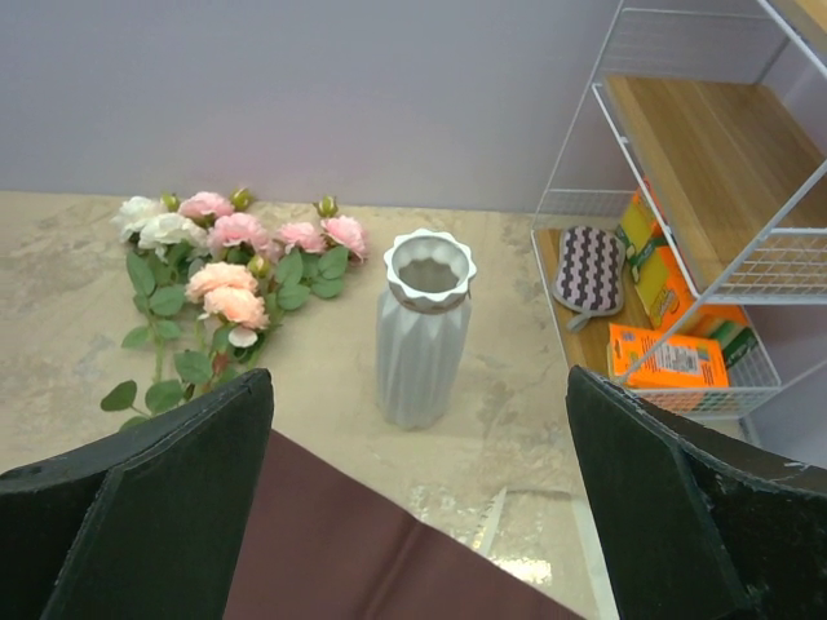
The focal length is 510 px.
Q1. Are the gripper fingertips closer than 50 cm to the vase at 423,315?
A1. Yes.

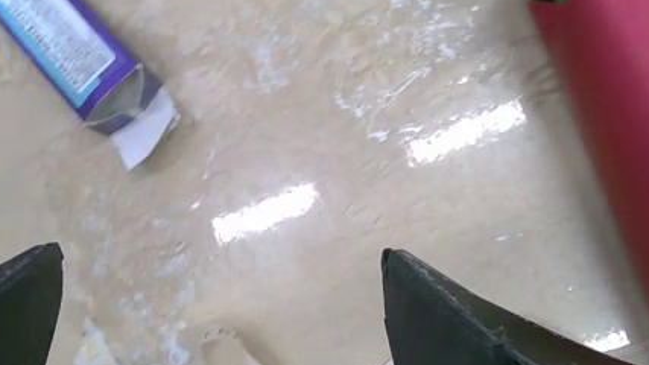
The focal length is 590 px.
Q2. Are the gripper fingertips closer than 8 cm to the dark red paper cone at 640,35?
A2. No.

